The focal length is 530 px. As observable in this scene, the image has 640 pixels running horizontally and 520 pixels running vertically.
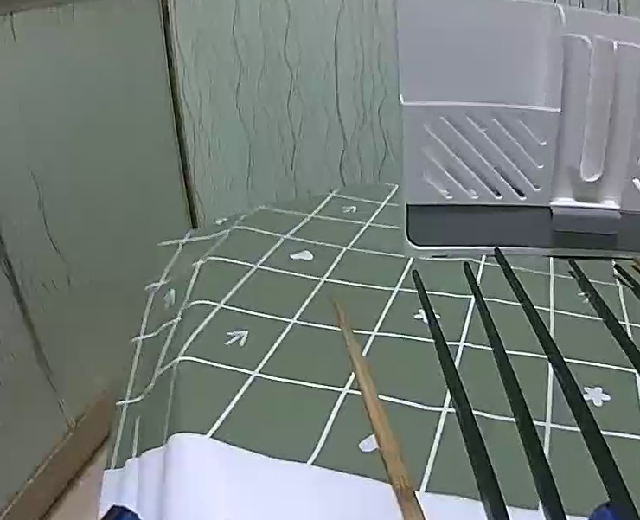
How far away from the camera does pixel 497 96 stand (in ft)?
1.08

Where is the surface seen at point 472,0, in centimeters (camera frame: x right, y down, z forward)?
(9.3, -17.3, 30.7)

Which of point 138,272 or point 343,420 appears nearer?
point 343,420

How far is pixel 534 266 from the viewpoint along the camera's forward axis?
1.134 ft

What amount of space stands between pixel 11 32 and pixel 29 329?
41.3cm

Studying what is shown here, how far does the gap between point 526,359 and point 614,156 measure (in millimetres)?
173

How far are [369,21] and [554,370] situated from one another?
68.2 centimetres

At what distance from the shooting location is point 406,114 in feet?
1.06

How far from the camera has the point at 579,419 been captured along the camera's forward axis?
213 millimetres

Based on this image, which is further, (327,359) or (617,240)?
(617,240)

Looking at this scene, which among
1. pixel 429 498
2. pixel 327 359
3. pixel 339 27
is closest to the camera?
pixel 429 498

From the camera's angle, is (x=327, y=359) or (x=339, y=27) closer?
(x=327, y=359)

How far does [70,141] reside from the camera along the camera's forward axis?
72.2 centimetres

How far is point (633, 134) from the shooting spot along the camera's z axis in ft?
1.02

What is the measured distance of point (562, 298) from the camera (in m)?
0.31

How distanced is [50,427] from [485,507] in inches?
28.67

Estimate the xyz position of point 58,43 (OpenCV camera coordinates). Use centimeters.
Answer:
(-37.8, -33.0, 66.5)

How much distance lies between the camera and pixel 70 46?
2.257ft

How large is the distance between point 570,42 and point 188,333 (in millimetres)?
297

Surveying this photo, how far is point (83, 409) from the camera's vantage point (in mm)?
780

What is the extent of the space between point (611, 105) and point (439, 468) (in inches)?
10.36

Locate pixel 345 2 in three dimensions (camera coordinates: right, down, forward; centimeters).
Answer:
(3.2, -41.1, 77.1)

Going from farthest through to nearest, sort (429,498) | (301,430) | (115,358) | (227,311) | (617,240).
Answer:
(115,358)
(617,240)
(227,311)
(301,430)
(429,498)
